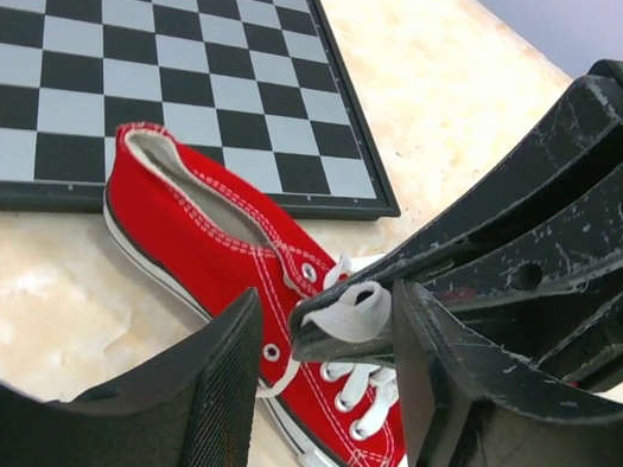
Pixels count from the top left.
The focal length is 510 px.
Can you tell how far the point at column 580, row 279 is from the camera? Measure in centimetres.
About 12.6 centimetres.
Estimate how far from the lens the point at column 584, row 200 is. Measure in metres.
It's 0.128 metres away.
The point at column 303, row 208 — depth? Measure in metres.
Roughly 0.336 metres.
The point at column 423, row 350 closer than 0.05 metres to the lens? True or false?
False.
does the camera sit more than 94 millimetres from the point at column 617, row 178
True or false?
True.
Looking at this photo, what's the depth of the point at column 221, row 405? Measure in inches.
I'd estimate 3.7 inches.
